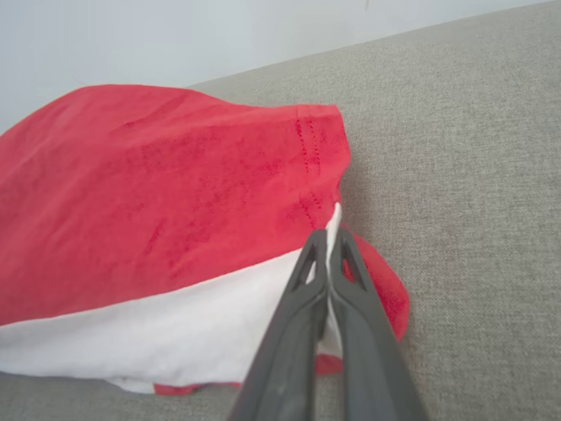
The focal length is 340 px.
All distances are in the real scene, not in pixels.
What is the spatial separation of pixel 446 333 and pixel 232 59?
62.3 centimetres

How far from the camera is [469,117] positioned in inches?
6.74

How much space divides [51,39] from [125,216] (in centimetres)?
74.0

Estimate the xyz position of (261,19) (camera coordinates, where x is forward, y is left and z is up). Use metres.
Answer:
(0.571, 0.028, 0.302)

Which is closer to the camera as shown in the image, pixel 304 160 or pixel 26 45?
pixel 304 160

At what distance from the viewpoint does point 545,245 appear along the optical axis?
0.353 feet

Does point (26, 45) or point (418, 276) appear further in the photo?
point (26, 45)

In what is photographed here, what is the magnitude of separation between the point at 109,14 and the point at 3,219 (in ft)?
1.977

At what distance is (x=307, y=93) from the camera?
0.275 metres

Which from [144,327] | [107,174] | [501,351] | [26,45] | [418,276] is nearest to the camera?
[501,351]

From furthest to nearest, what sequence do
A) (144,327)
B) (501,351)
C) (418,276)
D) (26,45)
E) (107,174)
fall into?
(26,45), (107,174), (144,327), (418,276), (501,351)

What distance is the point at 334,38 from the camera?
548 millimetres

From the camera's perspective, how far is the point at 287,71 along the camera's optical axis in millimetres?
344

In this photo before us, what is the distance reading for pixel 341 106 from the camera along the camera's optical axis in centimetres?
23.4

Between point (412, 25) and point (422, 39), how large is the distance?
0.253 metres

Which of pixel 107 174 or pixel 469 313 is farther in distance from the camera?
pixel 107 174

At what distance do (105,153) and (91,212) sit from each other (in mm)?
27

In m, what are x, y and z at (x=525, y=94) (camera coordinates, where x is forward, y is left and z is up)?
(0.168, -0.133, 0.064)

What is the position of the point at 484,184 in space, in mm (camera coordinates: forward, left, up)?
(137, -88, 12)

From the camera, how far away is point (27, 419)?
163 mm

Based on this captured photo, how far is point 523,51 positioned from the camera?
0.203m

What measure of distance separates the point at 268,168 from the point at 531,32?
0.728 feet

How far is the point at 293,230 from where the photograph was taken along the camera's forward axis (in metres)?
0.141
